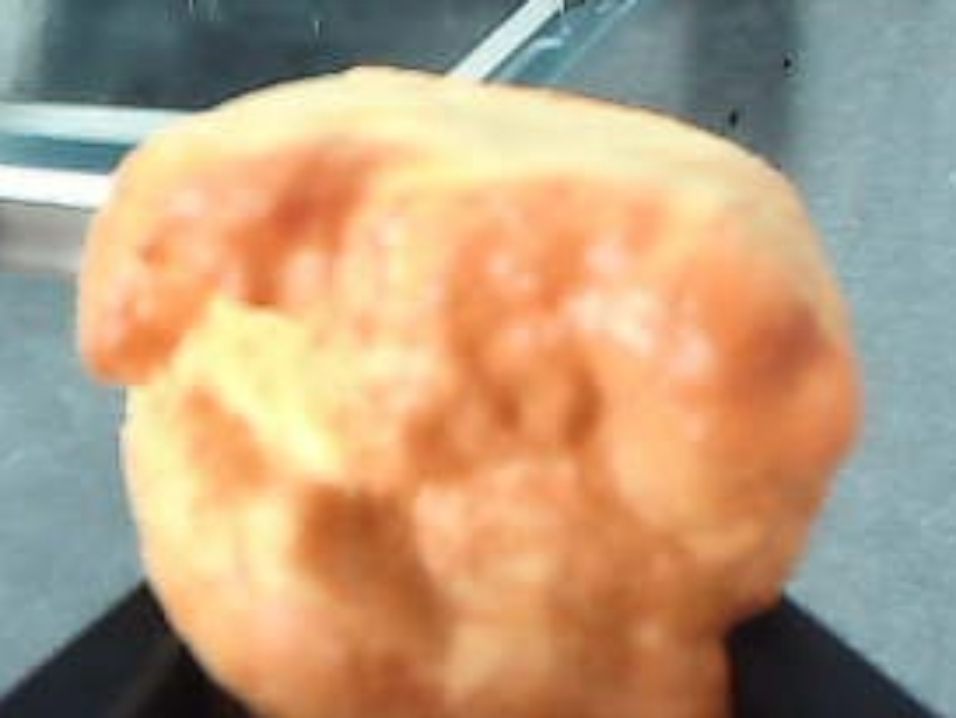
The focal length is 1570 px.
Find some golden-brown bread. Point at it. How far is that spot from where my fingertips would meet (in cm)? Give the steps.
Where the fingertips would meet: at (457, 591), depth ≈ 12.3 cm
Golden-brown bread: at (492, 373), depth ≈ 8.9 cm
Ahead = object depth - fingertip depth = 8.9 - 12.3 = -3.4 cm
Right of the fingertips ≈ 0.2 cm
Down from the fingertips ≈ -2.1 cm
Total distance = √(ahead² + right² + down²) = √((-3.4)² + 0.2² + (-2.1)²) = 4.0 cm
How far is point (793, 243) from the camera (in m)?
0.097
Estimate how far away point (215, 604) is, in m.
0.091
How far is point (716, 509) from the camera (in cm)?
8.9
